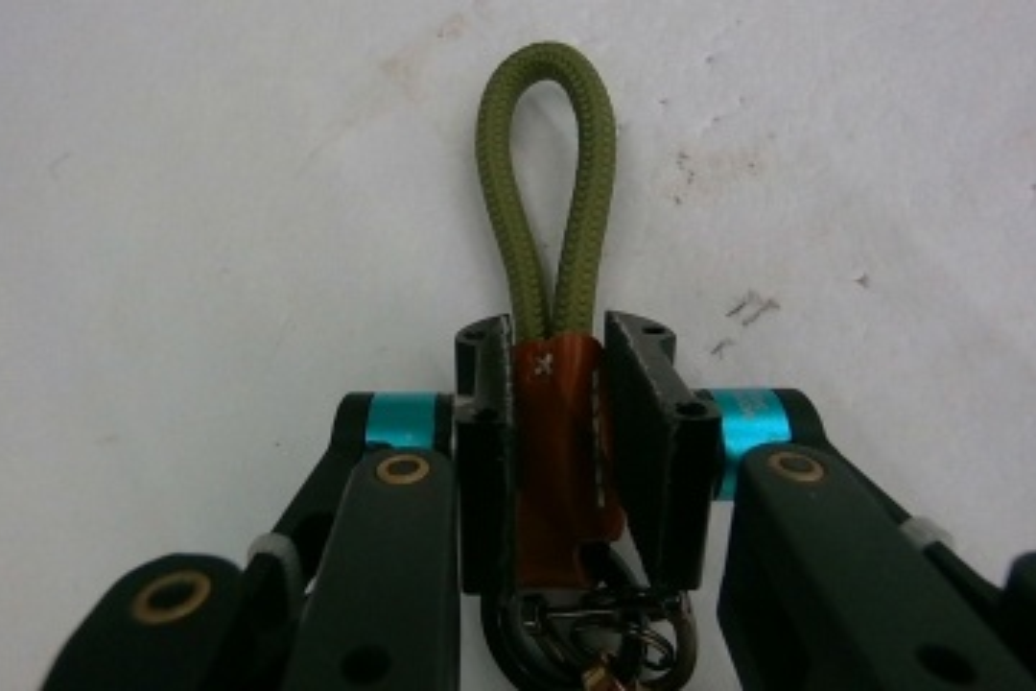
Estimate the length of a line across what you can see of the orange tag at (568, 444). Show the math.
Actual span: about 3.6 cm
Edge pixels: (565, 335), (572, 585)
Span in pixels = sqrt((572 - 565)^2 + (585 - 335)^2) = 250 px
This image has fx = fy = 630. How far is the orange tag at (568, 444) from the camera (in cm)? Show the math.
Distance from the camera = focal length * actual span / span in pixels = 630 * 3.6 / 250 = 9.1 cm
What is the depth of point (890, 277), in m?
0.116
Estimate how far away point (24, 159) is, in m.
0.158
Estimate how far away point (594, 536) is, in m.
0.089
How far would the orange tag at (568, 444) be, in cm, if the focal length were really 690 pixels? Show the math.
Distance from the camera = focal length * actual span / span in pixels = 690 * 3.6 / 250 = 9.9 cm
